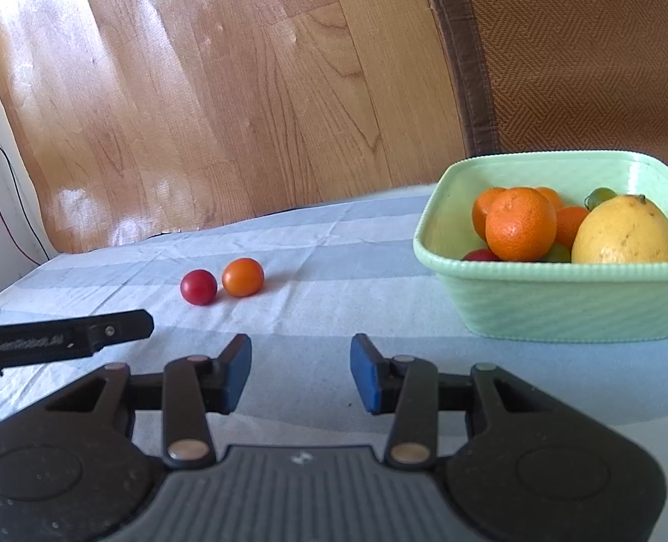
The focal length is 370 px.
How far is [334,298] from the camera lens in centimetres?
24.7

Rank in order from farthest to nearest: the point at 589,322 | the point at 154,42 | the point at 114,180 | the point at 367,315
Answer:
the point at 114,180, the point at 154,42, the point at 367,315, the point at 589,322

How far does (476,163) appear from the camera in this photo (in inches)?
10.69

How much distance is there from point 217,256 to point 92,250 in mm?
340

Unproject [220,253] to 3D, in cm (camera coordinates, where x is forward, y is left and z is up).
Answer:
(37.8, 11.8, 1.8)

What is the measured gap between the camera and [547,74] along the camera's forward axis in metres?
0.291

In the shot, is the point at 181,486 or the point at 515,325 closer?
the point at 181,486

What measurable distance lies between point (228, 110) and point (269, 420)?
36.8cm

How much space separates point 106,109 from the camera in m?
0.441

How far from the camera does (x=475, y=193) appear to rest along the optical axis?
0.269 metres

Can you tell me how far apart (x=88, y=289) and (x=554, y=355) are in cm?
45.9

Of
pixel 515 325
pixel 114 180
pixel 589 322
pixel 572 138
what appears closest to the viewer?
pixel 589 322

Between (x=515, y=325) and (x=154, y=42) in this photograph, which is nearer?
(x=515, y=325)

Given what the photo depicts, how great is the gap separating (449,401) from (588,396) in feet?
0.296

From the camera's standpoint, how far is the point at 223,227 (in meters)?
0.472

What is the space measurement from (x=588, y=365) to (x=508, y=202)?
0.090 metres

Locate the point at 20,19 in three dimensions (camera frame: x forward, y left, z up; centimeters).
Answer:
(35.8, 52.7, 43.1)

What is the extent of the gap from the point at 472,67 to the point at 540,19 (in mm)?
93

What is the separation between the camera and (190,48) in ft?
1.216

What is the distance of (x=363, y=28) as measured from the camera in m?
0.325

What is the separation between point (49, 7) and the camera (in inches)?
13.56

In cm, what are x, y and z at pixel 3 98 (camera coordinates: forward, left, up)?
(46.1, 64.2, 33.7)

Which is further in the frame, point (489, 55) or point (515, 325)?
point (489, 55)
